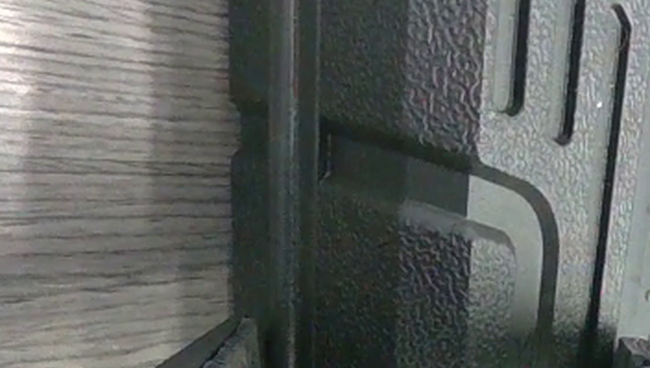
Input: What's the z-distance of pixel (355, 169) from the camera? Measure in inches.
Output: 4.5 inches or so.
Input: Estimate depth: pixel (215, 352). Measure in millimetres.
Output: 124 millimetres or so.
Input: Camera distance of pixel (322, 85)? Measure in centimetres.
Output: Looks like 11.4 centimetres.
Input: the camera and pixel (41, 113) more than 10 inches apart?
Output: no
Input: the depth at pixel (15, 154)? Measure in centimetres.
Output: 13.8 centimetres from the camera.
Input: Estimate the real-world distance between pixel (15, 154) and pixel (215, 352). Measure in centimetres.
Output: Estimated: 4.6 centimetres.
